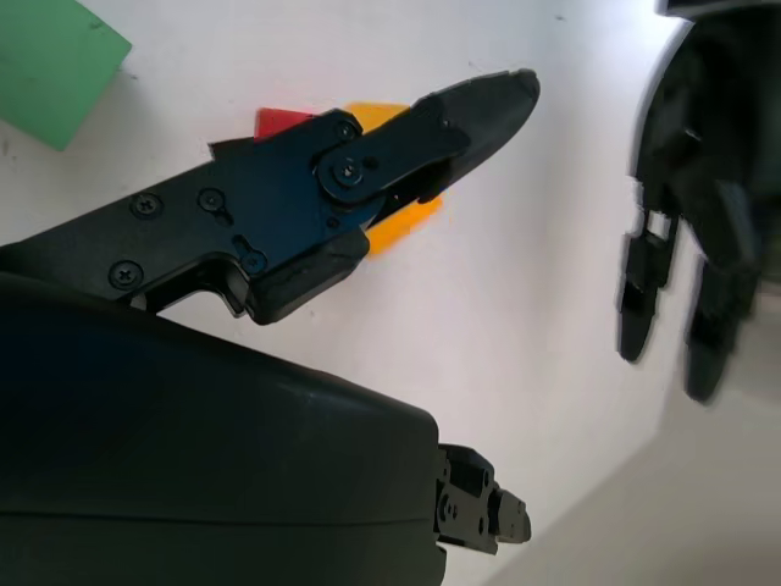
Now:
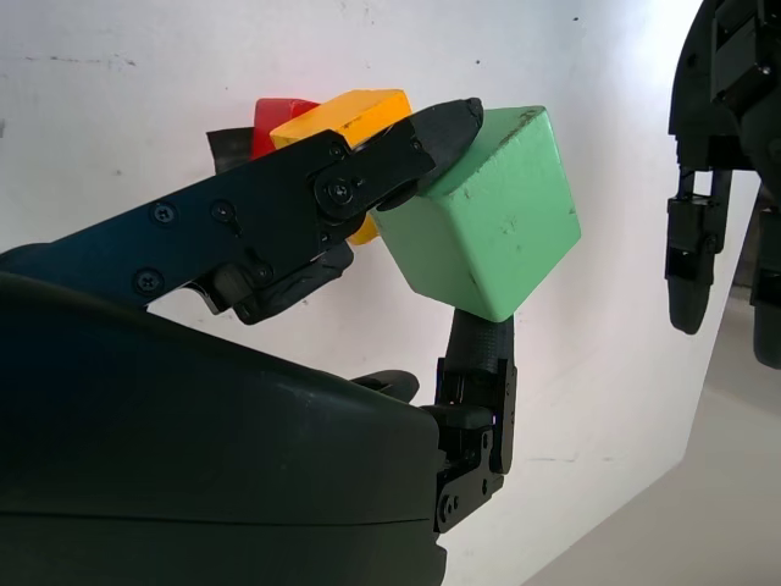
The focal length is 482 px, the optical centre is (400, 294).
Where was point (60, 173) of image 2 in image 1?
[64, 191]
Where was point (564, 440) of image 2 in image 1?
[548, 424]
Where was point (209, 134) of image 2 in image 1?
[211, 146]
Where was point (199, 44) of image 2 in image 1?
[202, 57]
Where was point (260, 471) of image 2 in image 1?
on the gripper
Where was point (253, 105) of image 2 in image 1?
[254, 115]
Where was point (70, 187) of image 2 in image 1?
[74, 204]
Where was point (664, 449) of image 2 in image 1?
[638, 427]
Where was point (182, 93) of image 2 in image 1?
[185, 106]
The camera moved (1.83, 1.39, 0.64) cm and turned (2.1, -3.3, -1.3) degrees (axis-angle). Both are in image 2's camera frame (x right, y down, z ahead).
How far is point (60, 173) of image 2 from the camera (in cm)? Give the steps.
Same point in image 1: (64, 191)
Lens distortion: small
With the camera's turn undone = (64, 191) rotated by (-2.1, 3.3, 1.3) degrees = (108, 206)
Disparity in x = 108 − 60 = 48 px
Pixels from centre = 108 − 400 = -292 px
Depth = (focal length × move right − pixels from centre × move ahead) ÷ disparity = (482 × 1.83 − (-292) × 0.64) ÷ 48 = (882.06 − (-186.88)) ÷ 48 = 1068.94 ÷ 48 = 22.3 cm
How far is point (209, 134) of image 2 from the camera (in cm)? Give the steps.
Same point in image 1: (211, 146)
Lens distortion: small
With the camera's turn undone = (211, 146) rotated by (-2.1, 3.3, 1.3) degrees = (247, 164)
Disparity in x = 247 − 209 = 38 px
Pixels from centre = 247 − 400 = -153 px
Depth = (focal length × move right − pixels from centre × move ahead) ÷ disparity = (482 × 1.83 − (-153) × 0.64) ÷ 38 = (882.06 − (-97.92)) ÷ 38 = 979.98 ÷ 38 = 25.8 cm
